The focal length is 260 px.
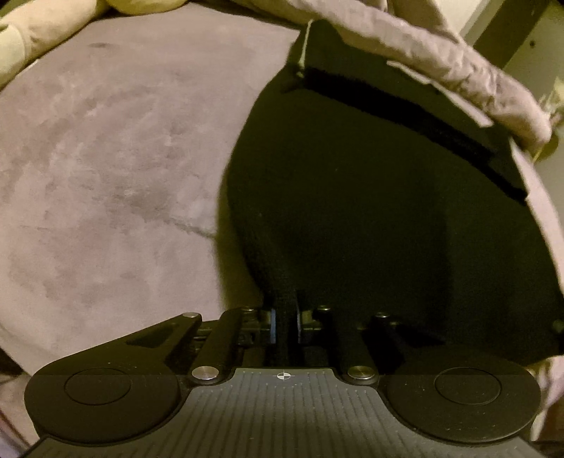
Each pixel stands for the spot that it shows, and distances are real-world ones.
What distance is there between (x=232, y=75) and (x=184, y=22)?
25.8 centimetres

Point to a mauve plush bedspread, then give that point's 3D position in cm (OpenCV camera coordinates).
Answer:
(105, 169), at (-14.7, -5.4, 18.1)

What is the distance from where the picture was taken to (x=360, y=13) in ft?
1.452

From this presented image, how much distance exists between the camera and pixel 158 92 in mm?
240

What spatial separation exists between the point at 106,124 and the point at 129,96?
0.170 ft

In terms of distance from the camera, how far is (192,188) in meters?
0.198

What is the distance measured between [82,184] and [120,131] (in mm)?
65

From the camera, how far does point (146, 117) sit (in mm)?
218

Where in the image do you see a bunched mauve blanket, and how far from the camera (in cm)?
(440,63), 50.7 cm

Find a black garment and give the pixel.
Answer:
(370, 197)

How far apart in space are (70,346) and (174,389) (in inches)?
5.66

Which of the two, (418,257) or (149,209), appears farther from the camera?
(418,257)

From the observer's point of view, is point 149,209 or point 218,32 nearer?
point 149,209

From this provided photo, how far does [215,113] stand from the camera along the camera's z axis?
0.809 ft

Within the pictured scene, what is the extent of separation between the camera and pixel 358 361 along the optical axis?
0.215 feet

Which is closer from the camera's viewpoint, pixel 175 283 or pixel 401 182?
pixel 175 283

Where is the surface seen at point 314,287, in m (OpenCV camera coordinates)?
(0.021, 0.035, 0.170)

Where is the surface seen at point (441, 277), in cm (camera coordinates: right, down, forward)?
(14.2, 3.9, 20.3)

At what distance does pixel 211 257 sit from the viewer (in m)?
0.182

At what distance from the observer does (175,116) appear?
0.750 feet
